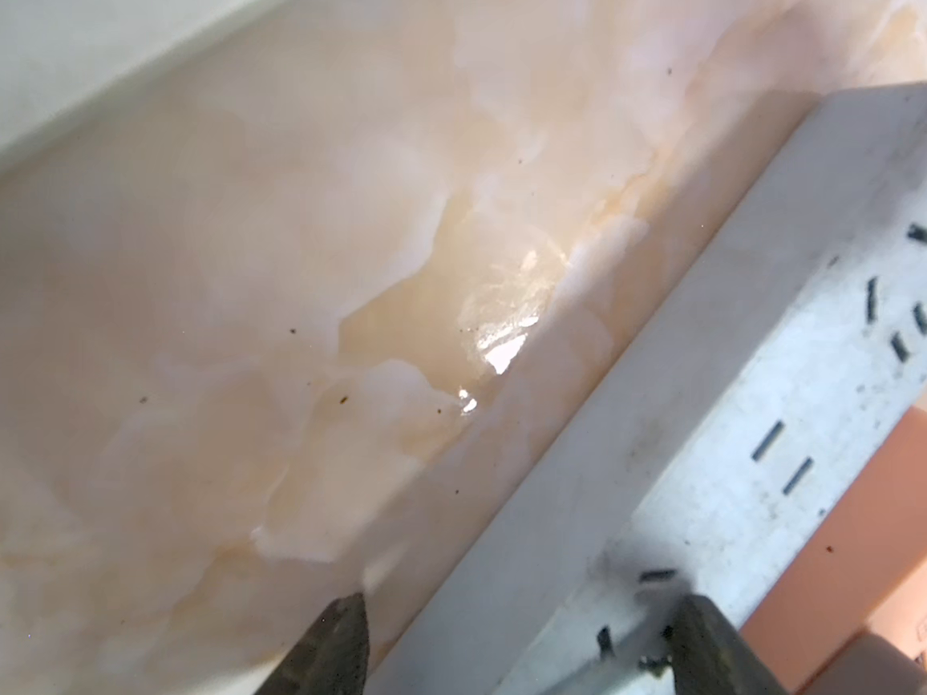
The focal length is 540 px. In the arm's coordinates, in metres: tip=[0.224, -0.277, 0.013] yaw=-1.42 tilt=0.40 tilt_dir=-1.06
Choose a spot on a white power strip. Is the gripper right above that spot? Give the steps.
White power strip: pixel (736, 407)
Spot straight below the gripper: (512, 634)
Offset right in the image ≈ 0.030 m
Offset up in the image ≈ 0.042 m
Image right, in the arm's axes = (cos(yaw), sin(yaw)) = (cos(-1.42), sin(-1.42)) = (0.150, -0.989)
Image up, in the arm's axes = (-sin(yaw), cos(yaw)) = (0.989, 0.150)
Move = offset right · image right + offset up · image up = 0.030 · (0.150, -0.989) + 0.042 · (0.989, 0.150) = (0.046, -0.023) m
Goal = tip + move = (0.224, -0.277) + (0.046, -0.023) = (0.270, -0.300) m
Distance to move = √(0.046² + (-0.023)²) = 0.051 m
Lined up (within 0.02 m)? 0.051 ≥ 0.02, so no
